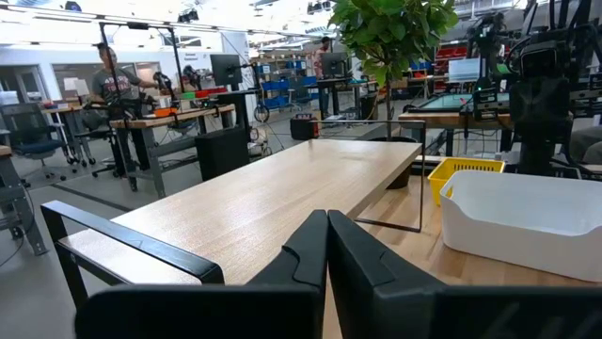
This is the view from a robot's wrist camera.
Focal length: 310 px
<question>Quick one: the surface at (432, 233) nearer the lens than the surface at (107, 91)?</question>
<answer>Yes.</answer>
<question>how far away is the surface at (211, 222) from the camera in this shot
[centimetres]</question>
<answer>~25.4cm.</answer>
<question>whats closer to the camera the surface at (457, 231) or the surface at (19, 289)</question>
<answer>The surface at (457, 231).</answer>
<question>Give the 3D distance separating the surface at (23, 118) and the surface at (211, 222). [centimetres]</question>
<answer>~454.1cm.</answer>
